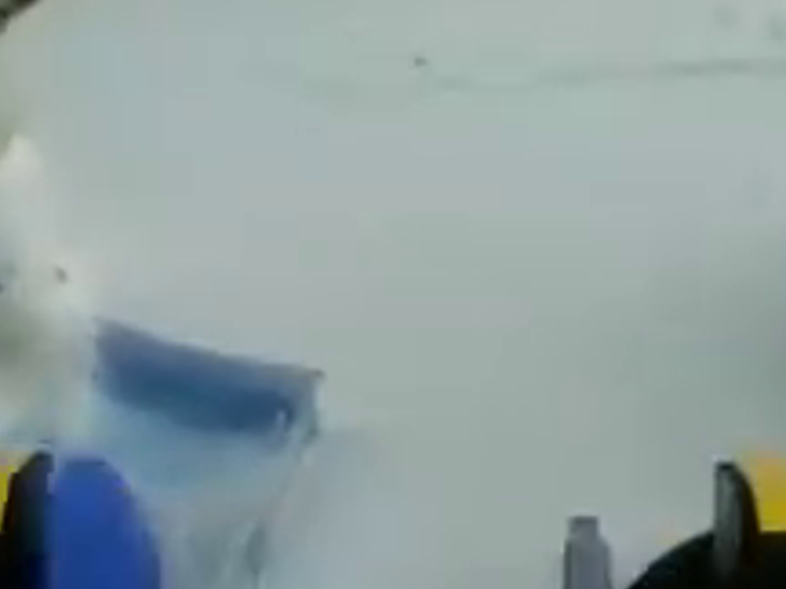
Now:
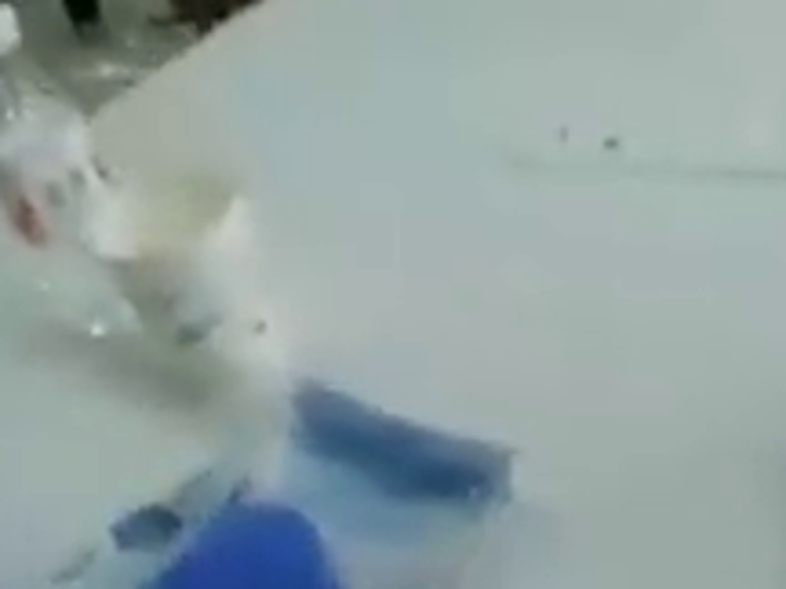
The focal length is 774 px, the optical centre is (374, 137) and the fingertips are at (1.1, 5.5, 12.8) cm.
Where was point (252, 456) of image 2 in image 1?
[58, 406]
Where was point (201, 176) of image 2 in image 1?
out of view
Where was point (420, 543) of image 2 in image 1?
[230, 480]
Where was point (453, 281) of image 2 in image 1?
[261, 210]
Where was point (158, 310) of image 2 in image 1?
out of view
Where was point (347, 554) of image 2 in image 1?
[157, 501]
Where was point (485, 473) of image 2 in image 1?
[289, 397]
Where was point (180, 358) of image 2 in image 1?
out of view
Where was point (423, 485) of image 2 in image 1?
[228, 416]
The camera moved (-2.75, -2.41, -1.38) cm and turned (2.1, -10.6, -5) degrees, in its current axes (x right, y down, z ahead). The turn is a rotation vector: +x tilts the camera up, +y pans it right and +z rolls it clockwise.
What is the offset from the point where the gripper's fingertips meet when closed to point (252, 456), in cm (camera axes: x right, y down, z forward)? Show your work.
Match in image 1: (58, 406)
Lens distortion: too large to triangulate
Estimated depth ≈ 27.7 cm
Right of the camera ≈ -4.7 cm
Down from the camera ≈ 12.3 cm
From the fingertips = (right, down, depth) − fingertips = (-4.7, 12.3, 27.7) − (1.1, 5.5, 12.8) = (-5.8, 6.8, 14.9) cm
Between the fingers? no
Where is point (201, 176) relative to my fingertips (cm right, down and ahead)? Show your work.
Match in image 1: out of view, so can't triangulate
Estimated depth ≈ 34.7 cm
Right of the camera ≈ -7.9 cm
Down from the camera ≈ 1.8 cm
From the fingertips = (right, down, depth) − fingertips = (-7.9, 1.8, 34.7) − (1.1, 5.5, 12.8) = (-9.0, -3.7, 21.9) cm
Between the fingers? no
